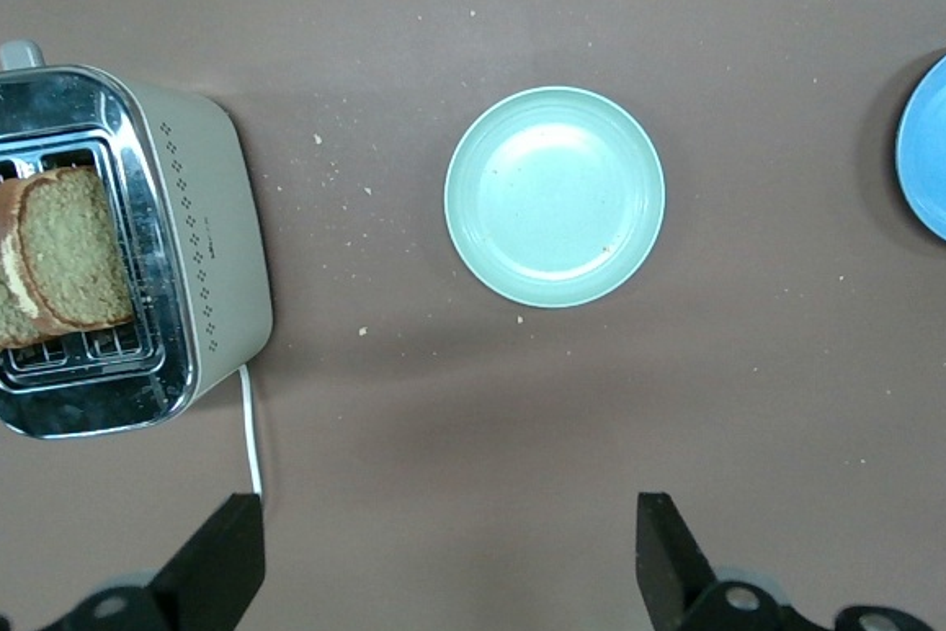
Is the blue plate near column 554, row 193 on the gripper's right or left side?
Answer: right
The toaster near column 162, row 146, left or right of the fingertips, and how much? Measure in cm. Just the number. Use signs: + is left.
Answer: 21.6
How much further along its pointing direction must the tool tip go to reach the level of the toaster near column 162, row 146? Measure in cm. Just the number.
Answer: 27.8
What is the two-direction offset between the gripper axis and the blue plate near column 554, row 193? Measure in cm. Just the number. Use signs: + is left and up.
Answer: [-6.7, 9.2]
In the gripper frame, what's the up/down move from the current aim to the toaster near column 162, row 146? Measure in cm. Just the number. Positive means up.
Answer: 12.1
